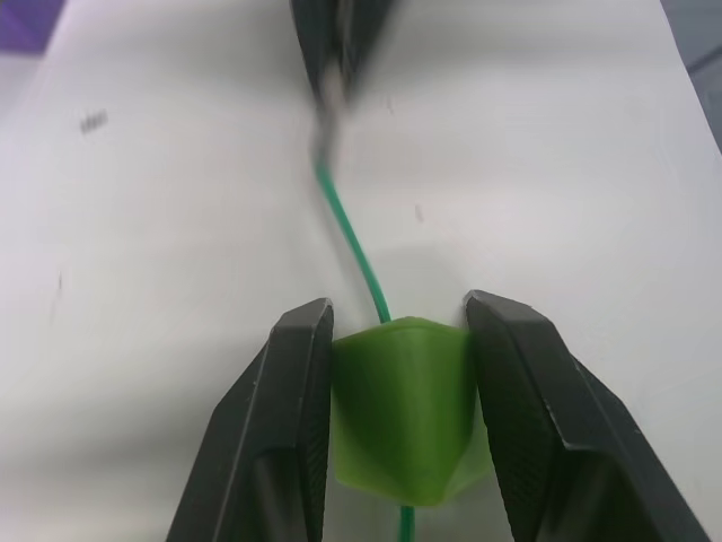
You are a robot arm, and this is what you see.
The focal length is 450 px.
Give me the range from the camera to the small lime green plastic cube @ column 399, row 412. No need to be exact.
About 77 millimeters.
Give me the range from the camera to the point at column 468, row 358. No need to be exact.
About 88 millimeters.
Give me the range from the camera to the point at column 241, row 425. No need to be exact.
About 62 millimeters.
